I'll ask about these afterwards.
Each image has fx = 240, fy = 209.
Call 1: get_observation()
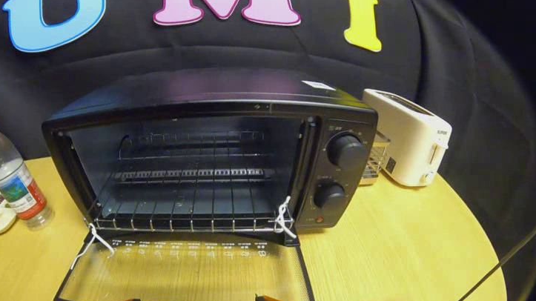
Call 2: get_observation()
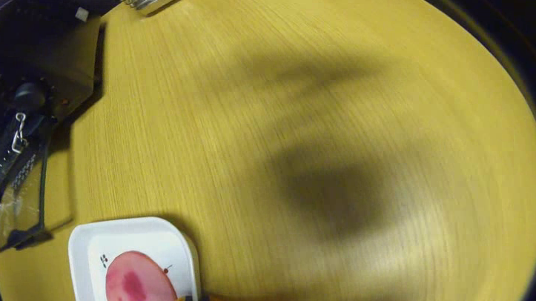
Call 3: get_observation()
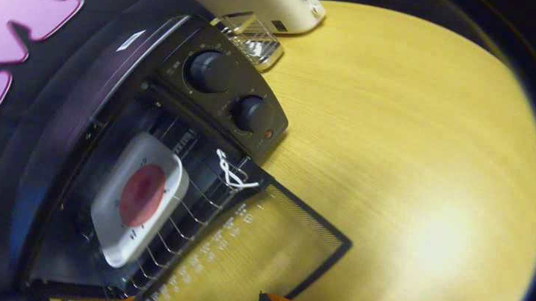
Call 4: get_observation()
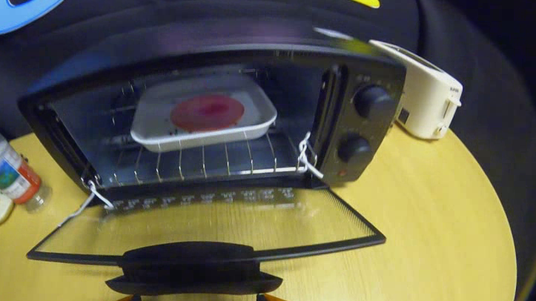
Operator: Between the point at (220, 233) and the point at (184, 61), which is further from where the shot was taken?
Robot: the point at (220, 233)
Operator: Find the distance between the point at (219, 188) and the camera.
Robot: 10.2 inches
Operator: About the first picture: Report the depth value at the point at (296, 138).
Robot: 9.3 inches
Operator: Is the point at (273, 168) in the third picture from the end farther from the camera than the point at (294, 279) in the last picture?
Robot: no
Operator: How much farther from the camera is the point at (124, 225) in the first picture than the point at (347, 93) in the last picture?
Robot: 1.3 inches
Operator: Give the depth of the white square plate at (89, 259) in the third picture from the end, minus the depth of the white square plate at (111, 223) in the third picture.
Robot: -2.8 inches
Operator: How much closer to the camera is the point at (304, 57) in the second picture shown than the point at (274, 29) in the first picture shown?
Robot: 14.2 inches
